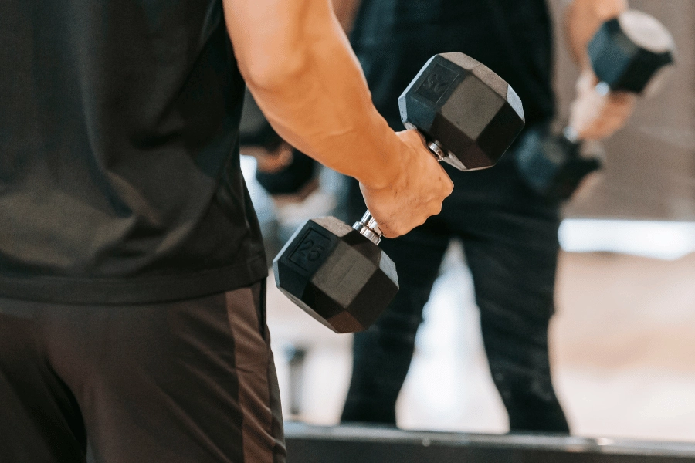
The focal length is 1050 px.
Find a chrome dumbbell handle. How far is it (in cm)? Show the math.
Location: (370, 221)
Endpoints: (363, 234), (441, 147)
Apparent size = sqrt((441 - 363)**2 + (234 - 147)**2) = 117 px
Physical size ~ 11.5 cm
Depth = focal length * physical size / apparent size = 1050 * 11.5 / 117 = 103.2 cm
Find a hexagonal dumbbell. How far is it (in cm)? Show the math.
Location: (354, 252)
Endpoints: (307, 312), (493, 74)
Apparent size = sqrt((493 - 307)**2 + (312 - 74)**2) = 302 px
Physical size ~ 28.6 cm
Depth = focal length * physical size / apparent size = 1050 * 28.6 / 302 = 99.4 cm
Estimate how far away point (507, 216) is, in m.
1.431
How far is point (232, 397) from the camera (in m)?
0.919
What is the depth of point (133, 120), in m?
0.877
